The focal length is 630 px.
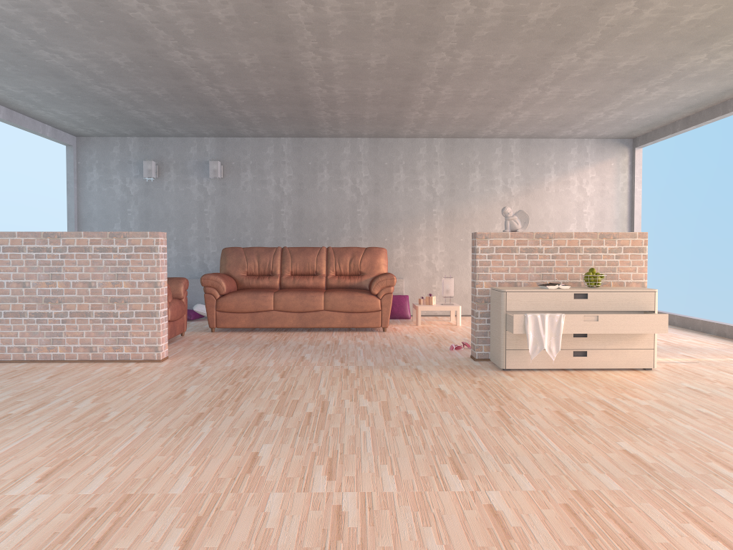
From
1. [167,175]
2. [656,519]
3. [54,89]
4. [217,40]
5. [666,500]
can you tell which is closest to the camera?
[656,519]

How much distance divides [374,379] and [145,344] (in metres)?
1.98

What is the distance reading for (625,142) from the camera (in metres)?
8.83

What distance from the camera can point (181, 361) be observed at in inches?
205

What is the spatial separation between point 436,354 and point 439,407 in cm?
192

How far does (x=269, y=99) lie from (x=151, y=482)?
4.88 m

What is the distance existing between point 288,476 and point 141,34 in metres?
3.54

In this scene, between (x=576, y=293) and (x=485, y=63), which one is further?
(x=485, y=63)

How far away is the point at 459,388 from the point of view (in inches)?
164

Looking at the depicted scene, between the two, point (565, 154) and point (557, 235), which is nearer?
point (557, 235)

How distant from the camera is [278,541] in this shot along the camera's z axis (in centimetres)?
196

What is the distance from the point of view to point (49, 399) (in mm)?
3849

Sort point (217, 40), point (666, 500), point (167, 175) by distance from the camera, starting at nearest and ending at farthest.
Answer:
point (666, 500) → point (217, 40) → point (167, 175)

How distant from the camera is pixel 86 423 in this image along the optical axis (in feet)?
10.8

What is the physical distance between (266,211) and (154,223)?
1.54m

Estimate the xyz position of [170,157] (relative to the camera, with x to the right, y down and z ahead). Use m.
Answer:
(-2.70, -1.61, 8.71)

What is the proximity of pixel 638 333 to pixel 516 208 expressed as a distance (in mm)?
4484

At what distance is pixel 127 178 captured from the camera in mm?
8703

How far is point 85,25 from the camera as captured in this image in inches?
174

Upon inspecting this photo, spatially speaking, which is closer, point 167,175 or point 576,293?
point 576,293

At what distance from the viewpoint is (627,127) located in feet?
26.2

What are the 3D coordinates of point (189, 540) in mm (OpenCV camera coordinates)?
(-547, 819, 1960)

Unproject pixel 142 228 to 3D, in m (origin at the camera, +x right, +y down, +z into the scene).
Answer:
(-3.09, -0.63, 8.73)
